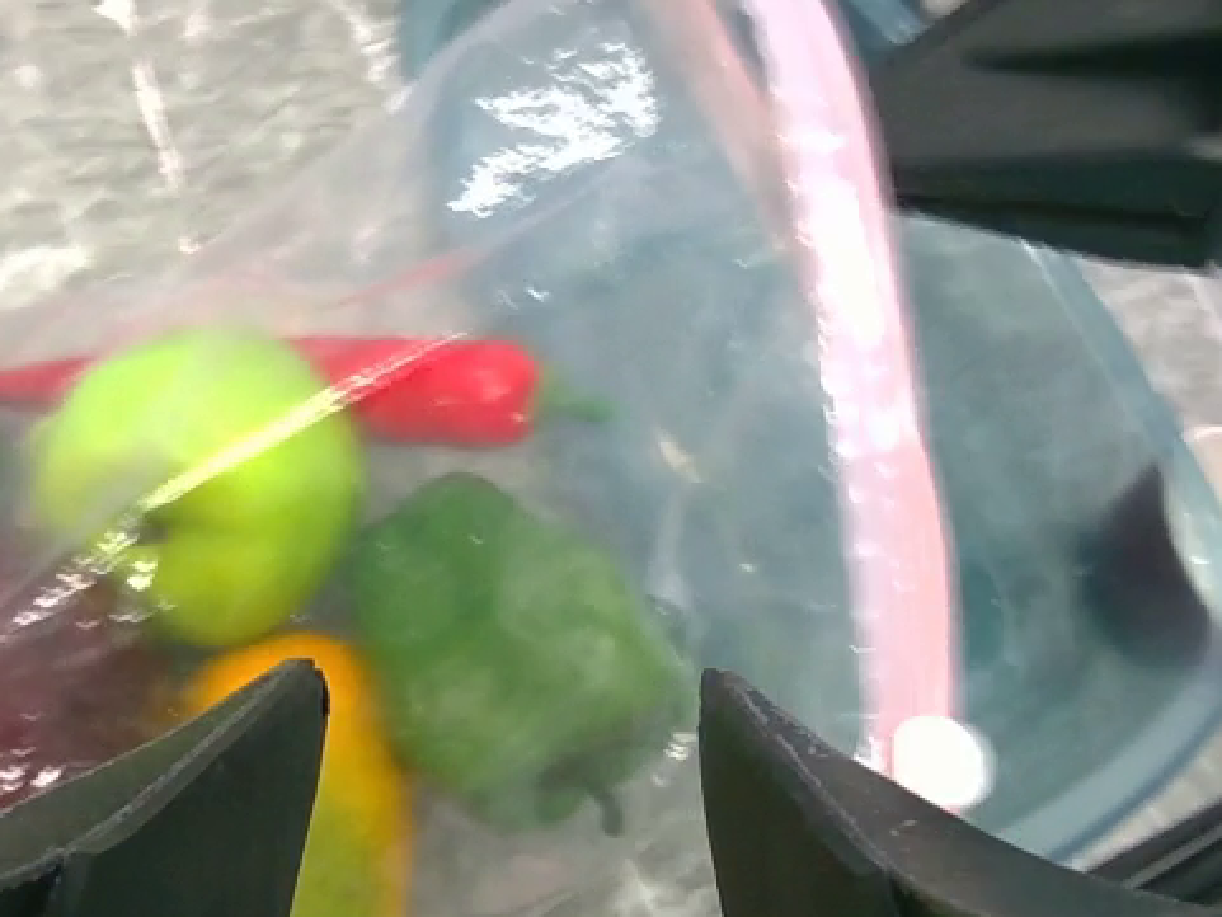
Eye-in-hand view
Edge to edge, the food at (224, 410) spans 7 cm.
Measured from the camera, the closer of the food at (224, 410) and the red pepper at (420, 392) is the food.
